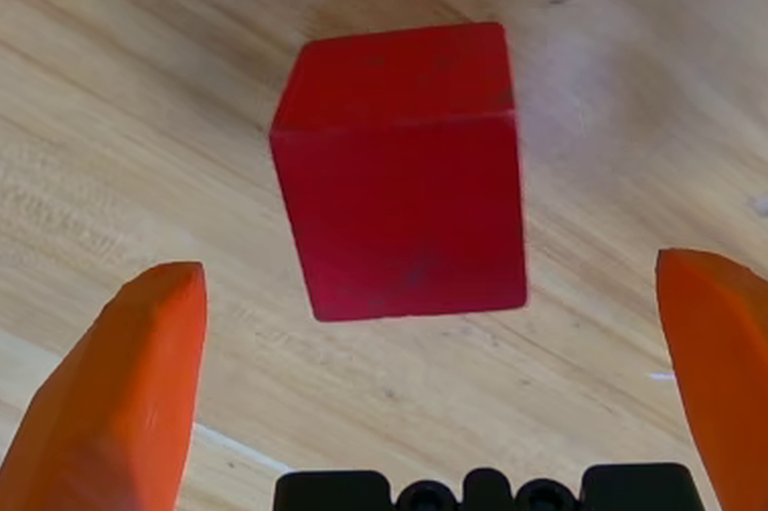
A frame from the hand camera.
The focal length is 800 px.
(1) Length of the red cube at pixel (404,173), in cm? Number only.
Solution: 5.4
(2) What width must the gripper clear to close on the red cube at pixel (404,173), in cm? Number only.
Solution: 3.8
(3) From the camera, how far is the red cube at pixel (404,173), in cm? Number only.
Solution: 12.7
